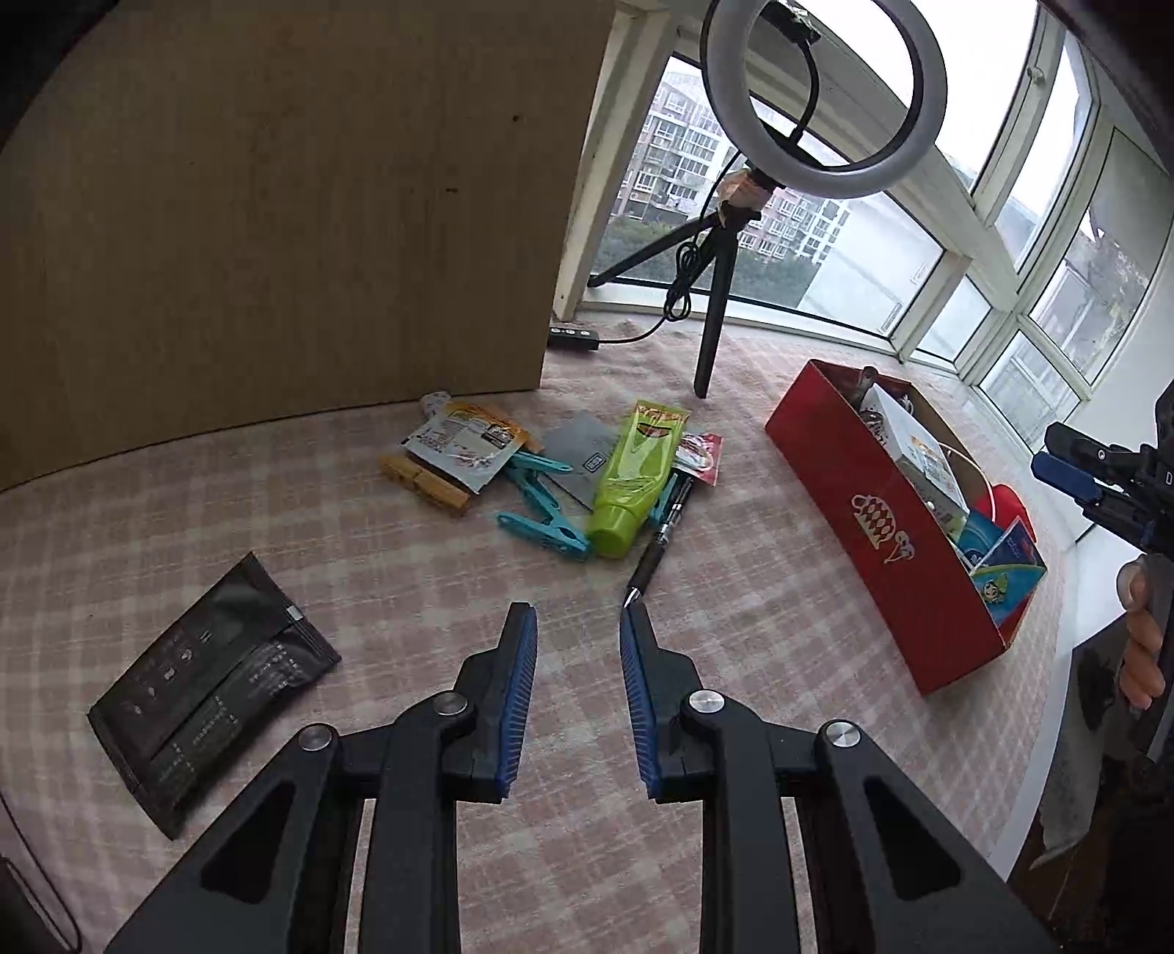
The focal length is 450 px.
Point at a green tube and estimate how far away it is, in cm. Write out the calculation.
Position in the image: (633, 478)
Opposite edges: (606, 466), (660, 491)
Size in pixels = √((660 − 606)² + (491 − 466)²) = 60 px
Physical size ≈ 4.0 cm
Distance from the camera = focal length × physical size ÷ size in pixels = 450 × 4.0 ÷ 60 = 30.0 cm
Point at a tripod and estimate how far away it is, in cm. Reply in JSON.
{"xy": [727, 220], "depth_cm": 32.9}
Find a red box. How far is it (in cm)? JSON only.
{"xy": [919, 584], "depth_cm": 26.9}
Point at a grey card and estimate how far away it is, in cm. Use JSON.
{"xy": [585, 442], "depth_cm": 32.1}
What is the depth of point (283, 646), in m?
0.17
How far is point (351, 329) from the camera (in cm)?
25.0
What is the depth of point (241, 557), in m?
0.20
